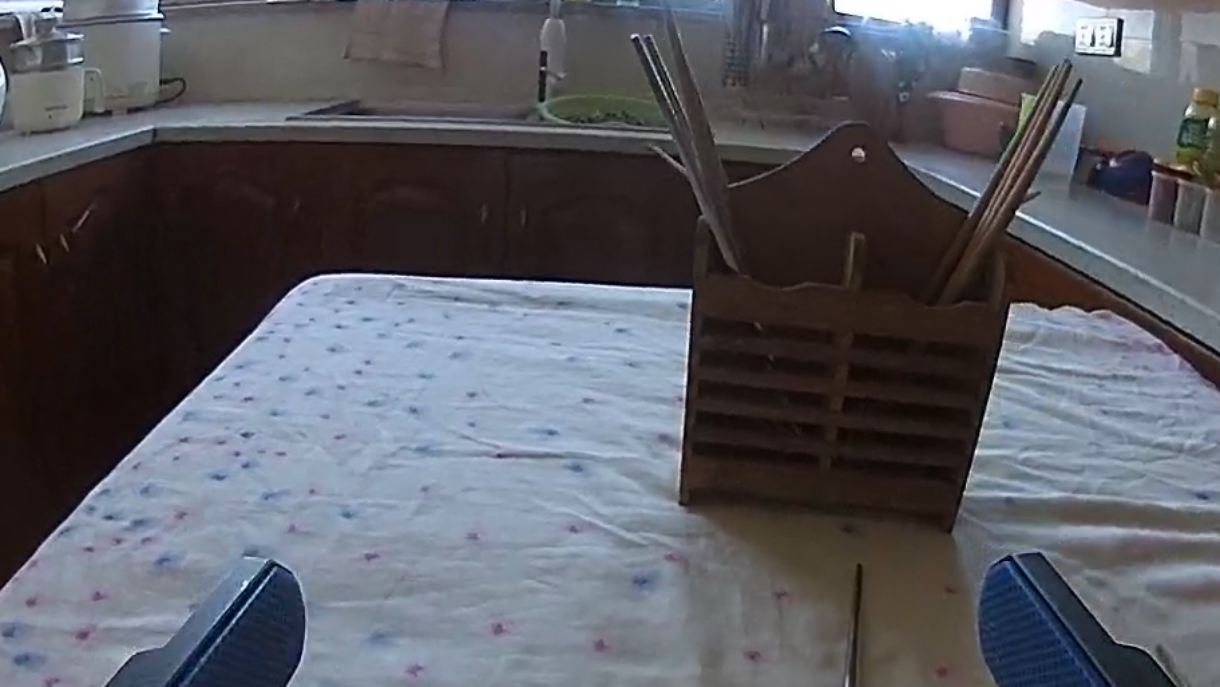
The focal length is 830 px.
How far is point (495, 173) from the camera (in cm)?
142.7
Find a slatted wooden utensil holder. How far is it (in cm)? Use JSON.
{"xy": [824, 395], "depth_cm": 37.2}
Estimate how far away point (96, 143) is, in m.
1.18
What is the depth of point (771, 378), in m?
0.37
